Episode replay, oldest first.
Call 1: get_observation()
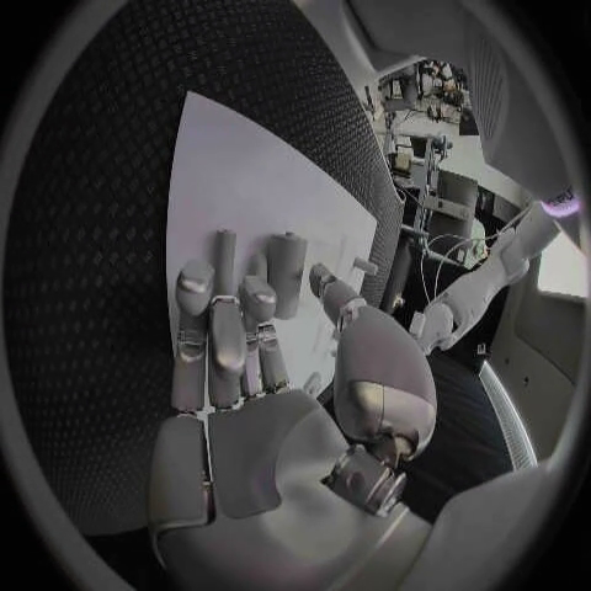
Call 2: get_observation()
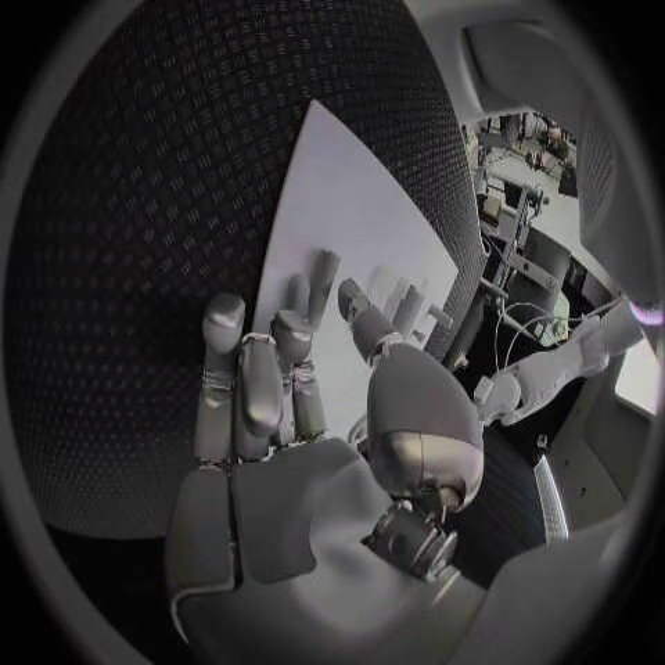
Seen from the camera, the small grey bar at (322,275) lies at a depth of 124 mm.
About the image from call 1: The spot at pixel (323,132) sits 153 mm from the camera.
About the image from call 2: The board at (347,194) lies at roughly 122 mm from the camera.
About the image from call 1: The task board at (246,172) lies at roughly 112 mm from the camera.
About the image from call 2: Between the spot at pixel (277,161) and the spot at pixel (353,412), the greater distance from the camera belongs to the spot at pixel (353,412).
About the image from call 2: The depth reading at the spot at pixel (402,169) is 142 mm.
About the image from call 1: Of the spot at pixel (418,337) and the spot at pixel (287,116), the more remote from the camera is the spot at pixel (418,337).
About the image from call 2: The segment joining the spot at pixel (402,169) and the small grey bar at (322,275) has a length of 119 mm.
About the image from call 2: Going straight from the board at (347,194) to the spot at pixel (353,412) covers 265 mm.
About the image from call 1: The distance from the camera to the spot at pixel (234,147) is 98 mm.
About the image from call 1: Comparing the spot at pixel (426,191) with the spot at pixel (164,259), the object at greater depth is the spot at pixel (426,191).
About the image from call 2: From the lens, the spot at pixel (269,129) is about 80 mm away.
